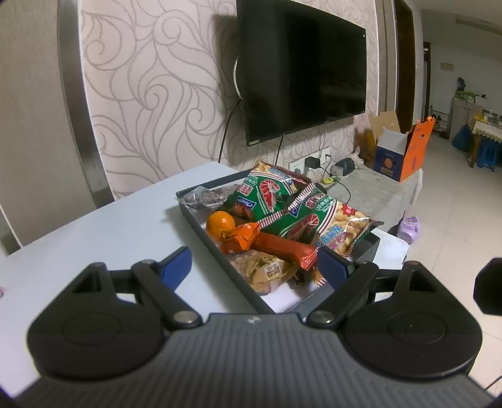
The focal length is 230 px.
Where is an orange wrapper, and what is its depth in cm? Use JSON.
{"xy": [237, 241], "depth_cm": 28.4}
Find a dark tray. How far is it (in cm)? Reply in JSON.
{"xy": [312, 301], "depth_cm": 21.7}
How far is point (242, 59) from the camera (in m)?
0.626
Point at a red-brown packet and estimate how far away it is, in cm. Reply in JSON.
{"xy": [302, 254], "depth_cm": 24.6}
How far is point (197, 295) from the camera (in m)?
0.260
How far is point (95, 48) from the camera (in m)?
0.410
